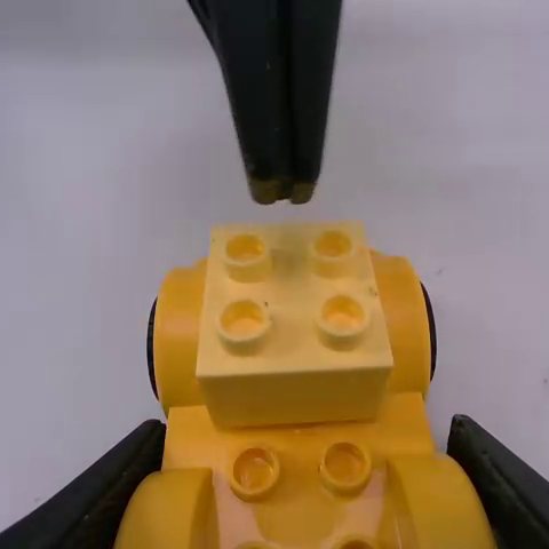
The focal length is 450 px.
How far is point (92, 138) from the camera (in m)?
0.189
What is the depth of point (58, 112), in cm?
20.3
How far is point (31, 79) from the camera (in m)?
0.223
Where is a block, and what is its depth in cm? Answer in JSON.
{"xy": [295, 348], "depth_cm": 7.2}
